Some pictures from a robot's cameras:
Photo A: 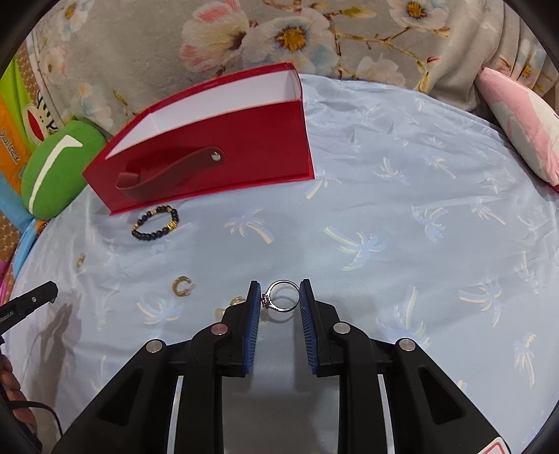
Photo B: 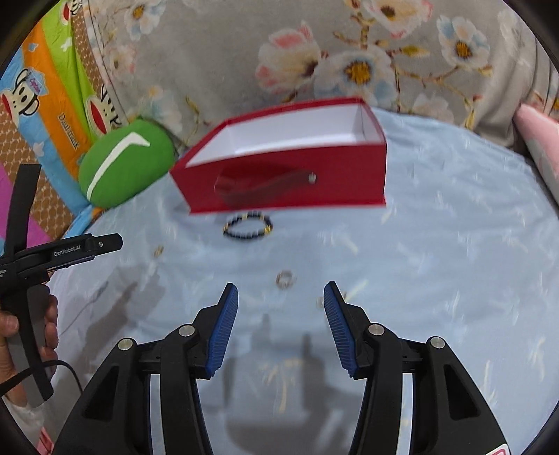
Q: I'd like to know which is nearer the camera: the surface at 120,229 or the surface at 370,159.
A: the surface at 370,159
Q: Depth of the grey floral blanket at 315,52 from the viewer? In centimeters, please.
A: 37.4 cm
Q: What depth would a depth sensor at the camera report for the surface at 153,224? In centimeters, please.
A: 36.9 cm
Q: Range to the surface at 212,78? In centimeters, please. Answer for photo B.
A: 45.9 cm
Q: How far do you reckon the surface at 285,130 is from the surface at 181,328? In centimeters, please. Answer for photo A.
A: 19.2 cm
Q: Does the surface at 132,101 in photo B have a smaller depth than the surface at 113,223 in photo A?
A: no
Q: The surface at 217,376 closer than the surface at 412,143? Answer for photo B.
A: yes
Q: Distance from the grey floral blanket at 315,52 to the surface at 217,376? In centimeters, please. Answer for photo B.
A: 60.9 cm
